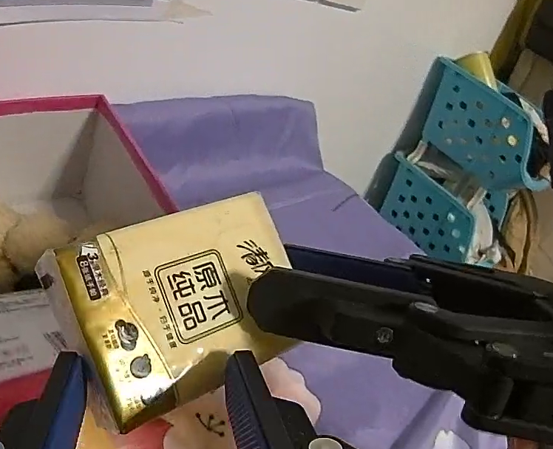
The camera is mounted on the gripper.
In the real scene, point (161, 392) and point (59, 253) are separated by 4.6 centimeters, point to point.
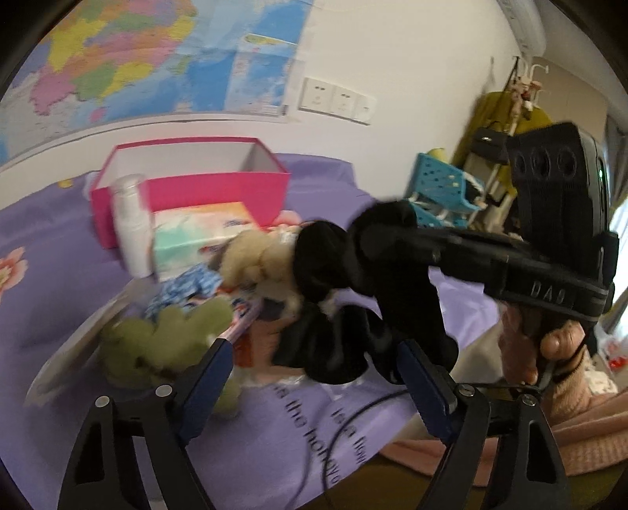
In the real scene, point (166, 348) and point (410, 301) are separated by 15.0 centimeters, point to point.
